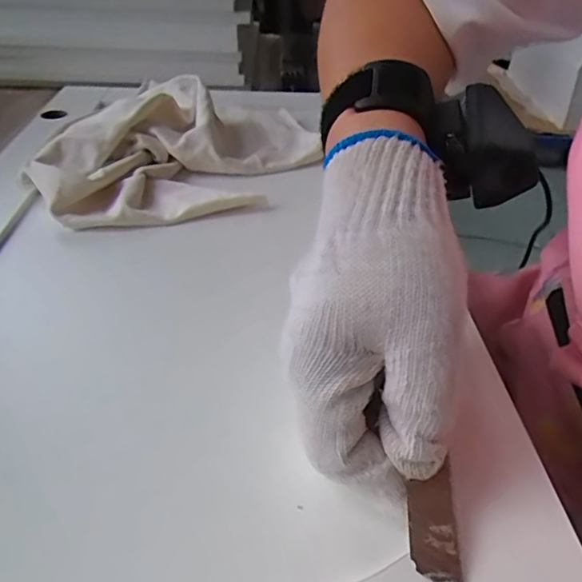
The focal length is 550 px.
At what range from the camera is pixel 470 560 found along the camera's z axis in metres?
0.19

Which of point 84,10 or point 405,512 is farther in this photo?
point 84,10

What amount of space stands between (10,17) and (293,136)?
34.3 cm

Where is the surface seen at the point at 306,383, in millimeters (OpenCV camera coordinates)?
(6, 33, 194)

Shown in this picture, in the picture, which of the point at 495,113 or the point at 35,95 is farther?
the point at 35,95

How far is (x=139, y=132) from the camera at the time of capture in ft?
1.43

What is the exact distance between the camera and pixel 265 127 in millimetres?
517

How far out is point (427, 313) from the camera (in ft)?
0.61

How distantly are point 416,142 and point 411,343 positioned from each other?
8.3 centimetres

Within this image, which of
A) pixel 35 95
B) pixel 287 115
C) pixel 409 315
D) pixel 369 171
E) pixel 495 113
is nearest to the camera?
pixel 409 315

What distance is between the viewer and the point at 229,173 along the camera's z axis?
444 mm

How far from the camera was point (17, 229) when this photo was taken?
14.26 inches

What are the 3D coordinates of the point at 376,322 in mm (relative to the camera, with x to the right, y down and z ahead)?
(29, 11, 189)

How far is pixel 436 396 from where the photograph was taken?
19.0 centimetres

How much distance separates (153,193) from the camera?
400 mm

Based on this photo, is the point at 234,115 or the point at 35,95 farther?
the point at 35,95

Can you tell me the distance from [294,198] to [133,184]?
0.12 meters

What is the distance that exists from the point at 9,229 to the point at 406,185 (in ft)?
0.91

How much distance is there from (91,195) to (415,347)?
0.918 ft

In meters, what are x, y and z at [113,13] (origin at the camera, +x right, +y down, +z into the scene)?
(-0.194, -0.303, 0.601)

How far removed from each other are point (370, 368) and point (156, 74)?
1.706ft

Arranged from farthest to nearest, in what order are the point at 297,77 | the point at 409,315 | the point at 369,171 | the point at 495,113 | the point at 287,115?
1. the point at 297,77
2. the point at 287,115
3. the point at 495,113
4. the point at 369,171
5. the point at 409,315

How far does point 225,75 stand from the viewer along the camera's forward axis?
62.0cm
